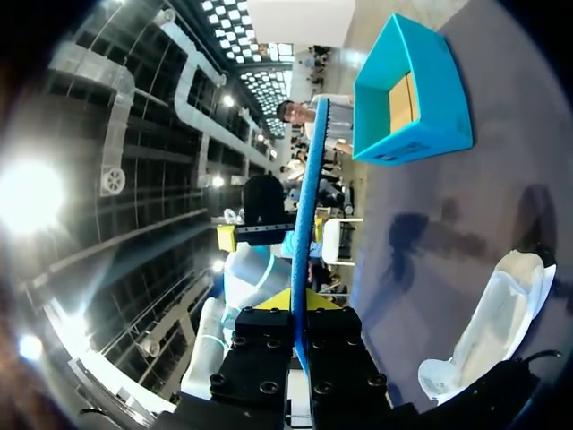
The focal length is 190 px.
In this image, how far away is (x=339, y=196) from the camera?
3.548 m

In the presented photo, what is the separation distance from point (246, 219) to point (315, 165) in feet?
0.696

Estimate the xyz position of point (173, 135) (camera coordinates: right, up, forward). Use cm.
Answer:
(-340.0, 228.2, 389.3)

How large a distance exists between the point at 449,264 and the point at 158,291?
522.7 centimetres

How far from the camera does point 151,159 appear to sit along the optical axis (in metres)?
3.427

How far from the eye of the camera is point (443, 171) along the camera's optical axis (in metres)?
0.307

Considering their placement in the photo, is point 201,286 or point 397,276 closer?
point 397,276

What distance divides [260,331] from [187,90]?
568.4 cm

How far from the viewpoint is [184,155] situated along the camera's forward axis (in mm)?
4515

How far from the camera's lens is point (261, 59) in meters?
4.847

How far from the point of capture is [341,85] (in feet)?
12.574

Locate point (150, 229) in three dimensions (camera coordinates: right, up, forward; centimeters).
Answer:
(-365.9, -23.8, 360.4)

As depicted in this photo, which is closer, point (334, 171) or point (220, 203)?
point (334, 171)

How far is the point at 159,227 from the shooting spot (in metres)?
3.909

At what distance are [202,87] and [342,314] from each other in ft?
21.940

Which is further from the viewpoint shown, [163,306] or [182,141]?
[182,141]

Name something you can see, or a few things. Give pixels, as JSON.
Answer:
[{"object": "insole", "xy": [312, 198]}]

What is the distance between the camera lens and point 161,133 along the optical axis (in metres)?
3.421
